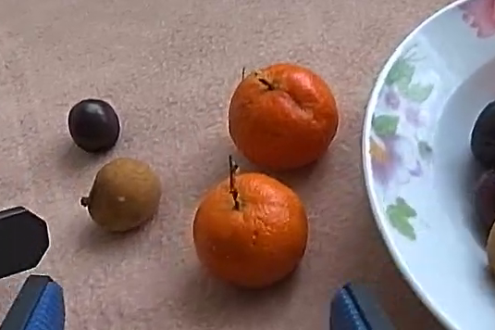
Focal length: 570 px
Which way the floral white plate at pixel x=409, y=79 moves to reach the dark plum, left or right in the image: left.
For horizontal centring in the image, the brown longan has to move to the right.
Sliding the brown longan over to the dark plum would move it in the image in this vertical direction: up.
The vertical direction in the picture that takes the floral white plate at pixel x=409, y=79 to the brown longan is down.
